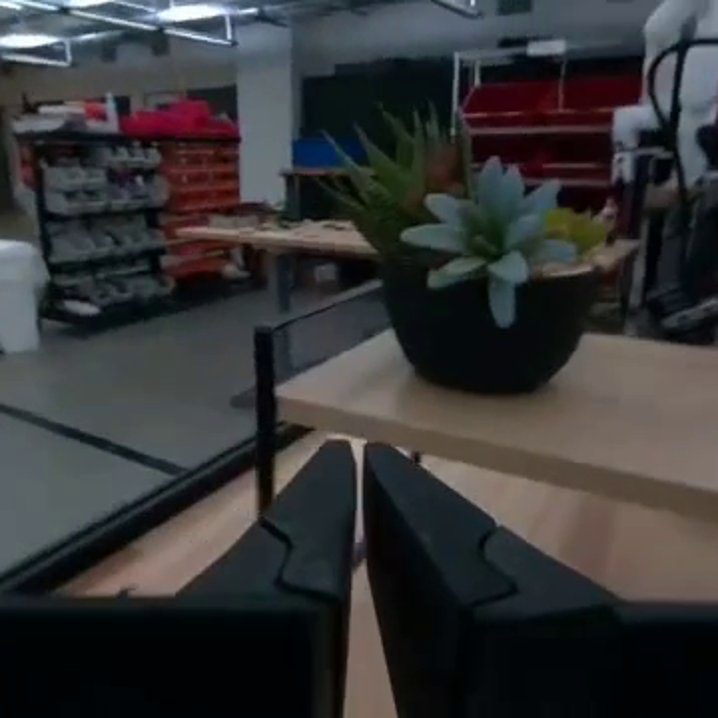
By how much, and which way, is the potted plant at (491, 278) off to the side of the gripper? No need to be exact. 6 centimeters to the right to line up with the potted plant at (491, 278).
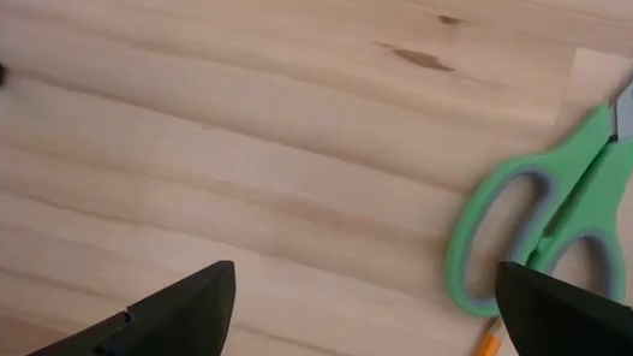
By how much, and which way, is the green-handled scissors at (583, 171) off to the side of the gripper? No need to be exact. 9 centimeters to the right to line up with the green-handled scissors at (583, 171).
